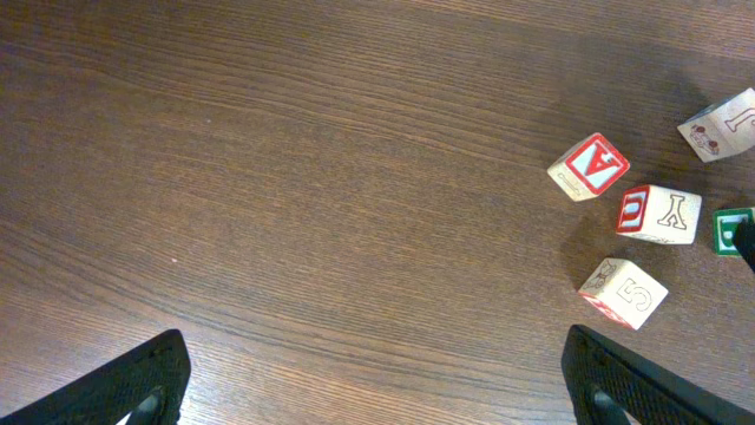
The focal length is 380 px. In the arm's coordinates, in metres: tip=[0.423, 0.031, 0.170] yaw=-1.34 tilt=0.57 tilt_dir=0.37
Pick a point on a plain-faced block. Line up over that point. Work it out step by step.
Plain-faced block: at (658, 211)
Where the gripper would land: (398, 288)
Gap right in the picture ≈ 0.160 m
Gap up in the picture ≈ 0.051 m
Picture right, in the arm's axes = (cos(yaw), sin(yaw)) = (cos(-1.34), sin(-1.34)) = (0.229, -0.973)
Picture up, in the arm's axes = (-sin(yaw), cos(yaw)) = (0.973, 0.229)
Move = gap right × picture right + gap up × picture up = 0.160 × (0.229, -0.973) + 0.051 × (0.973, 0.229) = (0.086, -0.144) m
Target = tip + move = (0.423, 0.031) + (0.086, -0.144) = (0.509, -0.113) m
Distance to move = √(0.086² + (-0.144)²) = 0.168 m
Lined up already (within 0.02 m)? 0.168 ≥ 0.02, so no
